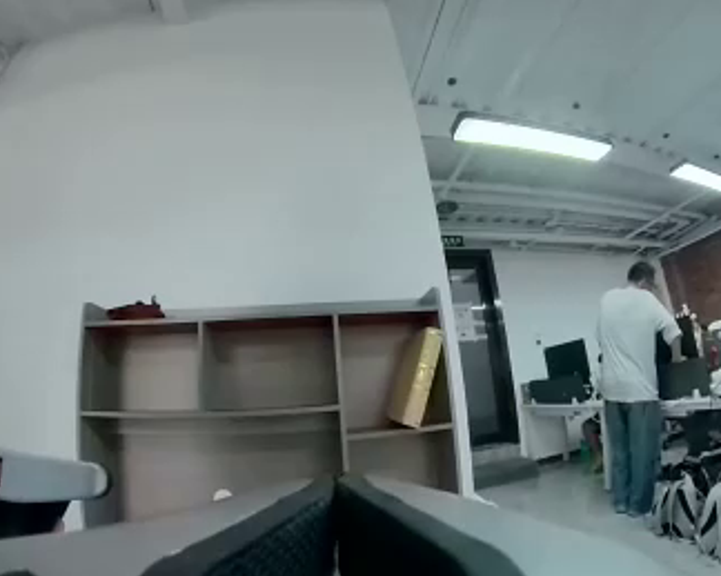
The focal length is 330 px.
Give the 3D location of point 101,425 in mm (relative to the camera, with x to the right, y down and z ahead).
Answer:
(-659, 347, 676)

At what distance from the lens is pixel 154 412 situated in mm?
680

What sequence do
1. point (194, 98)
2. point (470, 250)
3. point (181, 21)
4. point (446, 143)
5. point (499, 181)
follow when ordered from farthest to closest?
point (470, 250)
point (499, 181)
point (446, 143)
point (181, 21)
point (194, 98)

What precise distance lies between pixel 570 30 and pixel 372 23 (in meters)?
1.212

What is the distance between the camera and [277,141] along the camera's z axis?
1046mm

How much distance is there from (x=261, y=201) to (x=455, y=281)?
346.0 centimetres

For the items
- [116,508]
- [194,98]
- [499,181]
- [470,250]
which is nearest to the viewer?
[116,508]

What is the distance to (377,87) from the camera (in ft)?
3.887

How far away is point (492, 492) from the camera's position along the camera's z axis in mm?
2886

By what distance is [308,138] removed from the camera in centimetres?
106.4

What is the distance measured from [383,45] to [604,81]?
1.716 meters

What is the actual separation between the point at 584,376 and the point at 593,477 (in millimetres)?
1122

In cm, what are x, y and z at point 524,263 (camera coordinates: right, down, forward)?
(213.5, -33.4, 419.6)

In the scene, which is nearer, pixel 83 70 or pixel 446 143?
pixel 83 70

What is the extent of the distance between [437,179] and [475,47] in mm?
1154

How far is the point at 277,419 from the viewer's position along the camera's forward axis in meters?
0.777

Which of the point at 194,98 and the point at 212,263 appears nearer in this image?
the point at 212,263

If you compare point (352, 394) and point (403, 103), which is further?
point (403, 103)

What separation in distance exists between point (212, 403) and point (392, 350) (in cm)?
48.0

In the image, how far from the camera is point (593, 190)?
3.098m

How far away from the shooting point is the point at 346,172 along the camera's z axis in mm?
1042

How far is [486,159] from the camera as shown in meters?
2.641

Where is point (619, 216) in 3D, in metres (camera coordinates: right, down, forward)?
(3.091, -0.878, 3.481)
